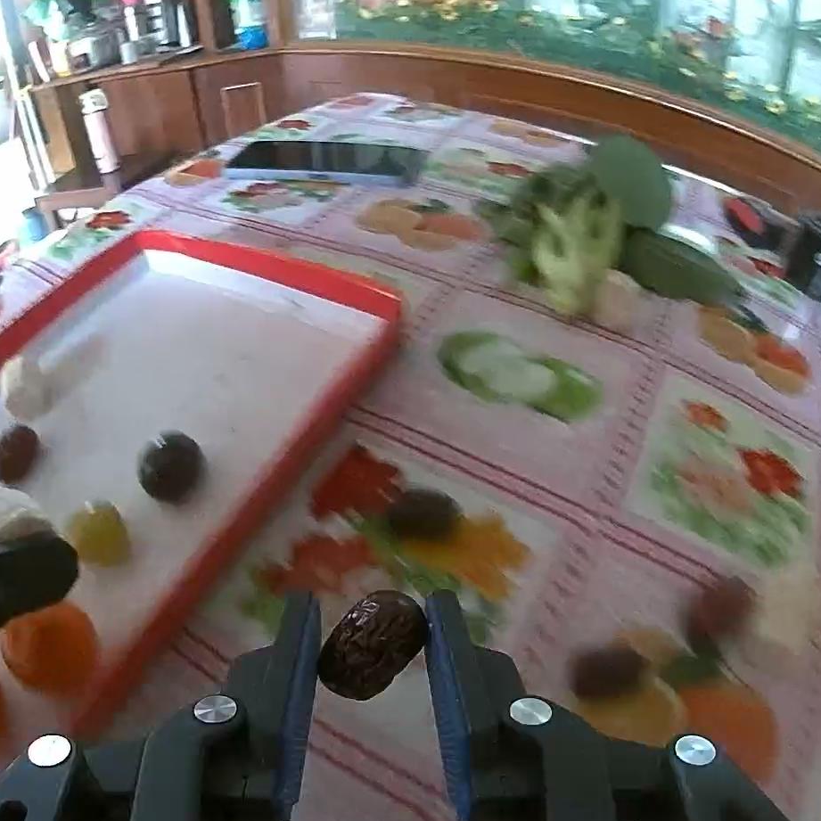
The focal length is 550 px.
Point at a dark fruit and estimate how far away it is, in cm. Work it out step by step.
Pixel: (381, 633)
Endpoints: (342, 618), (400, 671)
Apparent size = sqrt((400 - 342)^2 + (671 - 618)^2) = 79 px
True size ≈ 1.7 cm
Distance = focal length * true size / apparent size = 550 * 1.7 / 79 = 11.8 cm
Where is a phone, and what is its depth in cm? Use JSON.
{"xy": [348, 162], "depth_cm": 40.8}
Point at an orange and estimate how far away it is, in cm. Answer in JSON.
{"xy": [728, 713], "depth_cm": 15.1}
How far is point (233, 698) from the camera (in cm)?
8.1
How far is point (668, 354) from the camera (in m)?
0.263
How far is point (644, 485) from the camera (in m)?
0.212
